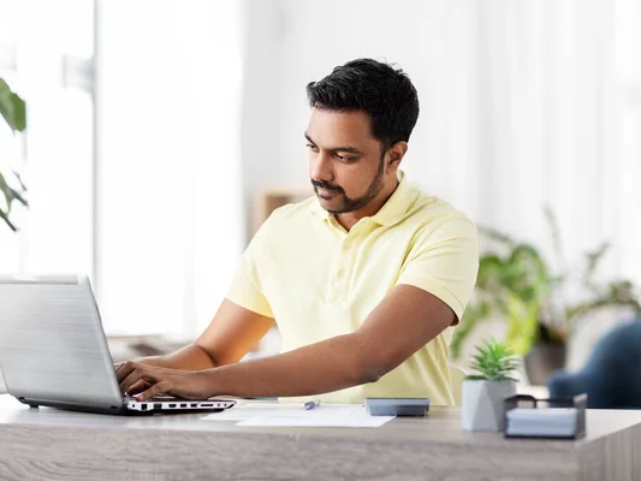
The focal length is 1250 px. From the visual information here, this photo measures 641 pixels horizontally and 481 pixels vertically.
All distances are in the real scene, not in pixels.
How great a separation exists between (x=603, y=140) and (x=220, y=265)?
6.34 ft

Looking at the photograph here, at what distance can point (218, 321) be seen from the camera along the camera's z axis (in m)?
2.54

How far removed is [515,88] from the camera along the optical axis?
620cm

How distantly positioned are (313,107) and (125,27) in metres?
3.19

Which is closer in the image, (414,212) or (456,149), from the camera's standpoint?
(414,212)

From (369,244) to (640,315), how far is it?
3540mm

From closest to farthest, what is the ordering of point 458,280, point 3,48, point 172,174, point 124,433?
1. point 124,433
2. point 458,280
3. point 3,48
4. point 172,174

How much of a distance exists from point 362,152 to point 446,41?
401 cm

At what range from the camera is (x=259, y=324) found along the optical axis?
255 centimetres

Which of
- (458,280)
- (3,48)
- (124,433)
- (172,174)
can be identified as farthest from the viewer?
(172,174)

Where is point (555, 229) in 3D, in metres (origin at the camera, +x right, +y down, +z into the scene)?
(1.12, -0.05, 6.00)

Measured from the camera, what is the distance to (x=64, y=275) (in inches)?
72.6

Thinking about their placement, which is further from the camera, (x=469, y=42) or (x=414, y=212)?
(x=469, y=42)

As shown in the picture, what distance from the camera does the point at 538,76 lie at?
6.17m

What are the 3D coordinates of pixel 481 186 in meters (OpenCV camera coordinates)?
(0.80, -0.26, 6.19)

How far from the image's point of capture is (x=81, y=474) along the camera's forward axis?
1.80 metres

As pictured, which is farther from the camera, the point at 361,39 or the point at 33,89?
the point at 361,39

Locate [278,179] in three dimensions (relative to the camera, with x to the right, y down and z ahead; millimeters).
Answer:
(-219, -317, 6522)

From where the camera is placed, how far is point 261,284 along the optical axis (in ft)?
8.23

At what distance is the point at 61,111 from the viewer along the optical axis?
197 inches

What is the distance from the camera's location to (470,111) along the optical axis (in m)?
6.17

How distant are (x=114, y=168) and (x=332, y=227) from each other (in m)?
3.01

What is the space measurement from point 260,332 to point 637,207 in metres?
3.80
